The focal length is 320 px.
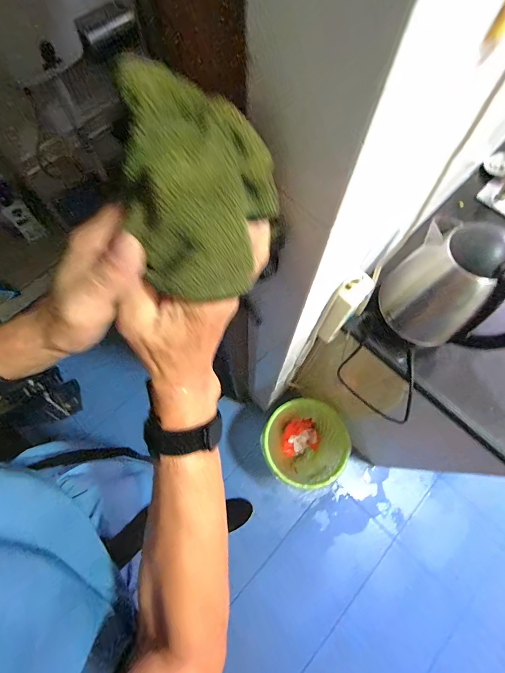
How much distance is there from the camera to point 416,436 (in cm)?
120.5

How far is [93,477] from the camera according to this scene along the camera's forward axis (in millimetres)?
403

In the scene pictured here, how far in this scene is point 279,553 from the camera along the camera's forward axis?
1155 mm

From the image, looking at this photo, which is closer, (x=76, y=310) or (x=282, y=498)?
(x=76, y=310)

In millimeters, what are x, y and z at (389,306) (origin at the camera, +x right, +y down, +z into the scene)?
(247, -54, 579)

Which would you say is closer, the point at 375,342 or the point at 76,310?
the point at 76,310

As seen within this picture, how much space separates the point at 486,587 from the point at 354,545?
1.906 feet

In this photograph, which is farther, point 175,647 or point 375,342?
point 375,342

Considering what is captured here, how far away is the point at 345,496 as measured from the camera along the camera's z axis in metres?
1.208

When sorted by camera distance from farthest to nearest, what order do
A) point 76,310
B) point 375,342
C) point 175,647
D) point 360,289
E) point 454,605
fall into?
point 454,605
point 375,342
point 360,289
point 175,647
point 76,310

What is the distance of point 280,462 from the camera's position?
1.241 metres

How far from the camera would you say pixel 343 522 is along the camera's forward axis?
1.181 m

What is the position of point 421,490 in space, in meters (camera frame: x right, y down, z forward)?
(0.648, 0.590, 1.230)

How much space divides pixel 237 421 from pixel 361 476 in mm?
536

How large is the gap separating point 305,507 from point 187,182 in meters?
1.281

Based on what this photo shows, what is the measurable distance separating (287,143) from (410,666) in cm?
167.1

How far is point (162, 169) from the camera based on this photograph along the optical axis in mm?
171

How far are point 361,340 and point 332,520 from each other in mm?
869

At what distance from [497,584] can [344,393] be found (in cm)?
100.0

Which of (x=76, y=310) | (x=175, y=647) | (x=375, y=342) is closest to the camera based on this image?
(x=76, y=310)

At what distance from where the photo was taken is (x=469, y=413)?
61.6 centimetres

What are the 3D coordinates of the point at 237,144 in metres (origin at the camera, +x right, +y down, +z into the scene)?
(-0.009, -0.111, 0.185)

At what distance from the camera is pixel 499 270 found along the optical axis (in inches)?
16.67
